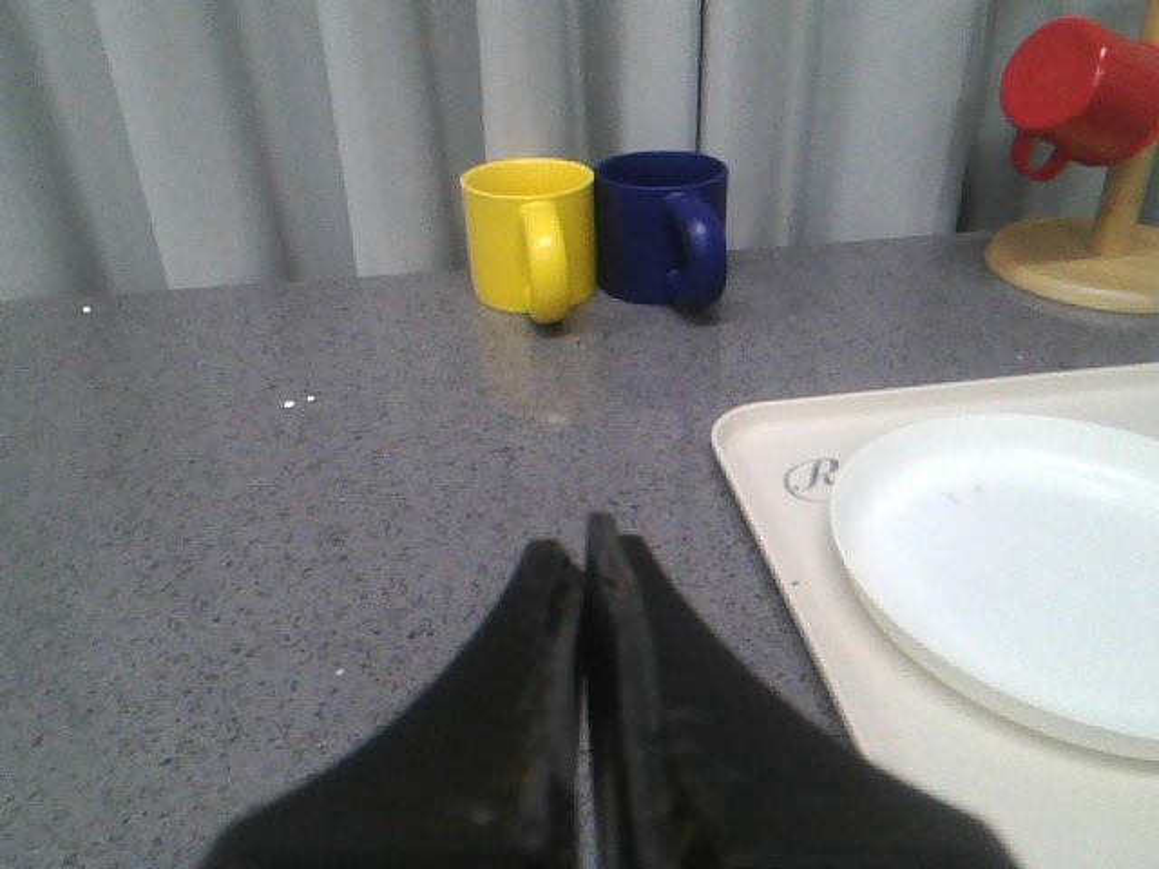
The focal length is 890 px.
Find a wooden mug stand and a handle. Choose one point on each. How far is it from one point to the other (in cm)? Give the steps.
Wooden mug stand: pixel (1096, 263), depth ≈ 59.6 cm
Handle: pixel (694, 285), depth ≈ 54.9 cm
Gap in the image plane ≈ 27.3 cm
Depth gap = 59.6 - 54.9 = 4.7 cm
Total distance = √(gap in the image plane² + depth gap²) = √(27.3² + 4.7²) = 27.7 cm
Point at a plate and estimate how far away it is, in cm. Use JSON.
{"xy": [996, 534], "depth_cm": 37.2}
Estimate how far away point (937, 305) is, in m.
0.577
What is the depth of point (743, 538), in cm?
38.1
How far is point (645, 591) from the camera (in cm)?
10.1
